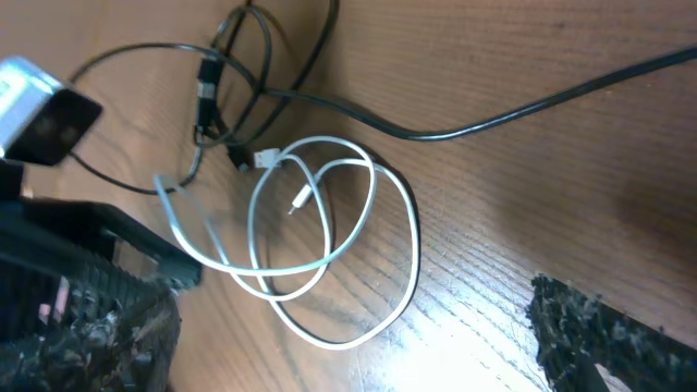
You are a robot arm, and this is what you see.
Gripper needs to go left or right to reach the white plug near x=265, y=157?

Left!

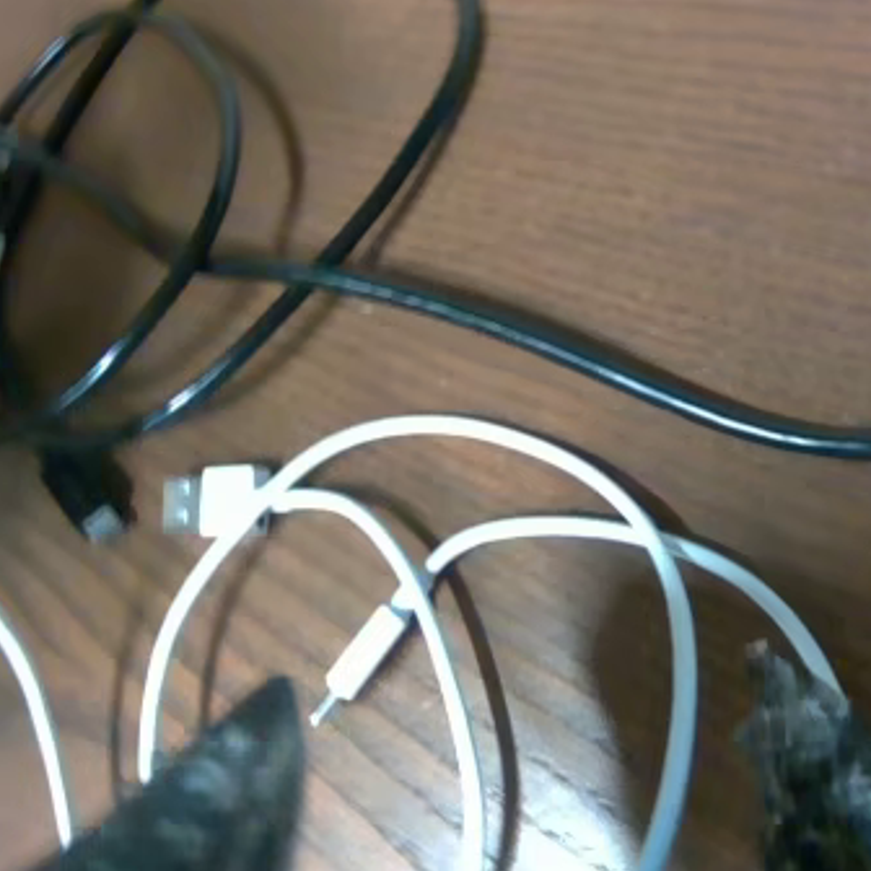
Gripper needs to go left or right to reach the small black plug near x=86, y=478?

Left!

